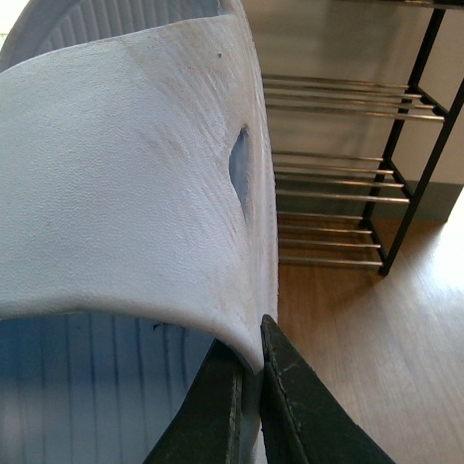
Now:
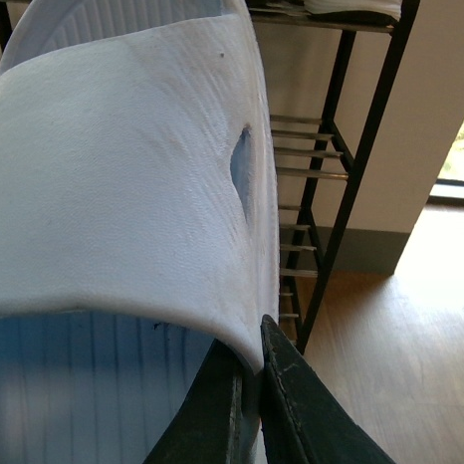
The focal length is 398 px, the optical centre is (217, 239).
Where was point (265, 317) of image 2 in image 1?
on the gripper
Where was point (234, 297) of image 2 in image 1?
moved
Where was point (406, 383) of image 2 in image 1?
[409, 384]
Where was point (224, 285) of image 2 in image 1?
moved
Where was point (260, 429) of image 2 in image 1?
on the gripper
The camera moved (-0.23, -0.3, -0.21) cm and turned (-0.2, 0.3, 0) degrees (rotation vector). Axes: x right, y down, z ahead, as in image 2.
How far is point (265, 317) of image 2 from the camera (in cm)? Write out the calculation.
Match in image 1: it moves with the camera, so can't triangulate
Estimated depth ~ 8.6 cm
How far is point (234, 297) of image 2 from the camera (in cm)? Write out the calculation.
Match in image 1: it moved, so can't triangulate
Estimated depth ~ 7.7 cm
